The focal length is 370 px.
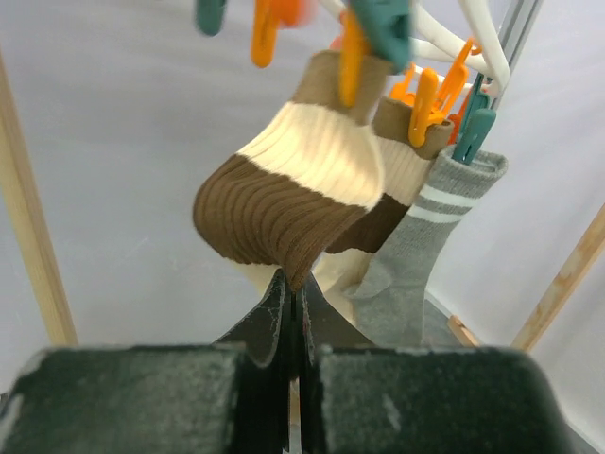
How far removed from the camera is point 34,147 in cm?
35.8

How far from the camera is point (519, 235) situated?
623 mm

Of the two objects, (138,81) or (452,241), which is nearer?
(138,81)

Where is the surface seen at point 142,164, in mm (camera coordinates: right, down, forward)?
(-180, -73, 418)

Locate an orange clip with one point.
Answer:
(352, 57)

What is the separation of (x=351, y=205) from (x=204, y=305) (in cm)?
48.5

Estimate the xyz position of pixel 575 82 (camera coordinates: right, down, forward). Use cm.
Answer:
(39.2, -20.8, 52.2)

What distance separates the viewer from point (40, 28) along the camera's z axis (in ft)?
1.037

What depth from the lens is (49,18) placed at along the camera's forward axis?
0.315 meters

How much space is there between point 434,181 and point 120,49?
1.035ft

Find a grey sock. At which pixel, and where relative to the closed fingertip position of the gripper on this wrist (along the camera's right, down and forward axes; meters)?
(416, 255), offset (0.085, -0.001, 0.118)

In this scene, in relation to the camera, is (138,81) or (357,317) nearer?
(357,317)

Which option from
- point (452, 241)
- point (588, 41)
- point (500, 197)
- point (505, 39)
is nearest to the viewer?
point (588, 41)

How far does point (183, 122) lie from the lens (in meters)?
0.417

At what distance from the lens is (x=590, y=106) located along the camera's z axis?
511 millimetres

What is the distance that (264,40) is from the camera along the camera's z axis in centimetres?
23.6

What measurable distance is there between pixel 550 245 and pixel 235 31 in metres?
0.557

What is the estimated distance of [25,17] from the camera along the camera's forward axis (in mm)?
308

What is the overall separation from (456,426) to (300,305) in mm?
78
